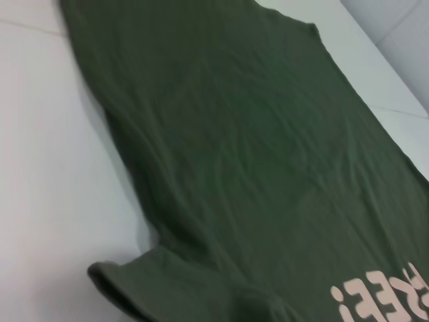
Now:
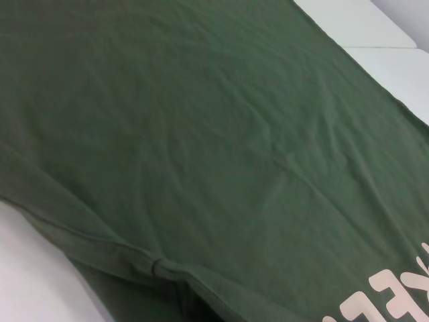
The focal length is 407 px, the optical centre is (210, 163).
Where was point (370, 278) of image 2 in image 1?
[367, 273]
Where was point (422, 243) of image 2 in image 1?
[408, 262]
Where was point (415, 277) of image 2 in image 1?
[400, 282]
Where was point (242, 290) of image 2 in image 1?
[281, 253]
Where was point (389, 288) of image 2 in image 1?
[379, 284]
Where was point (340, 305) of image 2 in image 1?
[344, 283]
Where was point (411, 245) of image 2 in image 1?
[401, 261]
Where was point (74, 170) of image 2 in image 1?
[181, 149]
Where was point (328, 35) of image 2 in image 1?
[357, 94]
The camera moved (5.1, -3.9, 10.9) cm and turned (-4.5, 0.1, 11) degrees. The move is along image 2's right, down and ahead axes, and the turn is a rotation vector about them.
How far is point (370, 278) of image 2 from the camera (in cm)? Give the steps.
Match in image 1: (367, 273)
Lens distortion: small
With the camera's turn undone = (367, 273) rotated by (4.5, -0.1, -11) degrees = (379, 208)
Shift in y = 208 - 278 = -70 px
Pixels from centre = 208 - 163 = 45 px
Depth = (focal length * move down - pixels from centre * move ahead) / shift = (407 * (-3.9) - 45 * 10.9) / (-70) = (-1587.3 - 490.5) / (-70) = -2077.8 / (-70) = 29.7 cm
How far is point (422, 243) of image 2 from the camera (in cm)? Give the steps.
Match in image 1: (408, 262)
Lens distortion: small
With the camera's turn undone = (408, 262) rotated by (4.5, -0.1, -11) degrees = (417, 190)
Shift in y = 190 - 243 = -53 px
Pixels from centre = 190 - 163 = 27 px
Depth = (focal length * move down - pixels from centre * move ahead) / shift = (407 * (-3.9) - 27 * 10.9) / (-53) = (-1587.3 - 294.3) / (-53) = -1881.6 / (-53) = 35.5 cm
